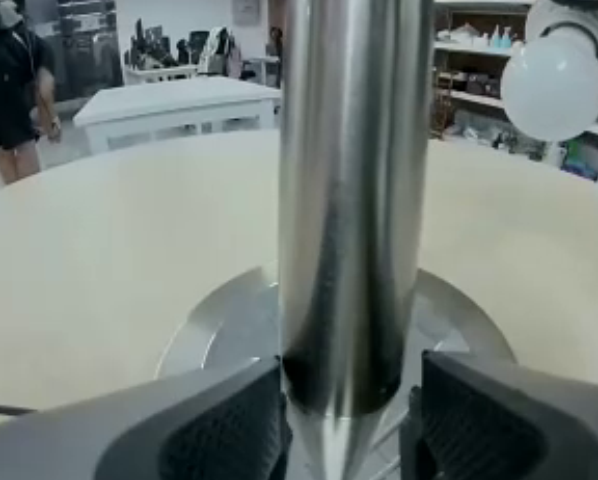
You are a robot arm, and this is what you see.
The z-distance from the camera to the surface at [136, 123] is 822 mm.
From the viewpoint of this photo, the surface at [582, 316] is 152 mm away.
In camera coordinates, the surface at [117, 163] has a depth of 451 mm.
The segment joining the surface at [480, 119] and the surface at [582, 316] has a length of 3167 mm.
